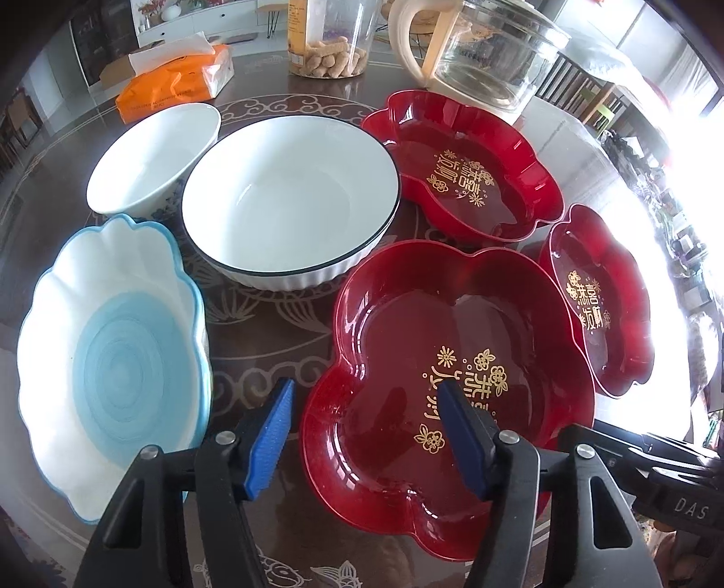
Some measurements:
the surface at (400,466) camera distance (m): 0.135
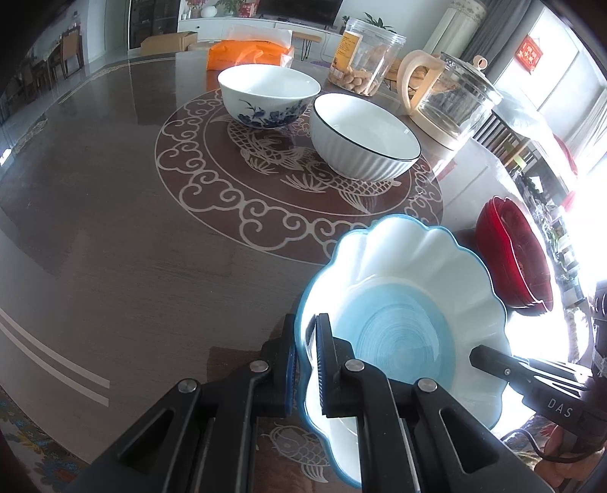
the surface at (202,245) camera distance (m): 0.153
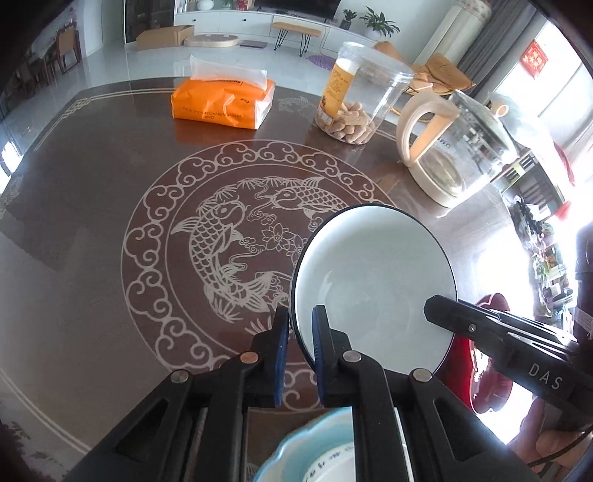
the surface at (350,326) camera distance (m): 0.139
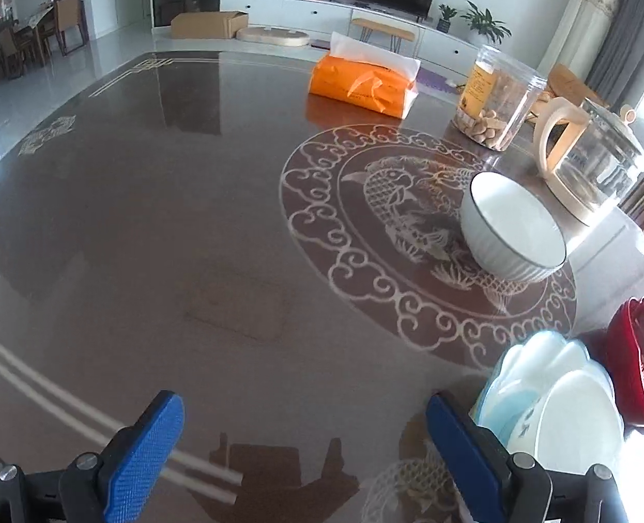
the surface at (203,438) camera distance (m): 0.155
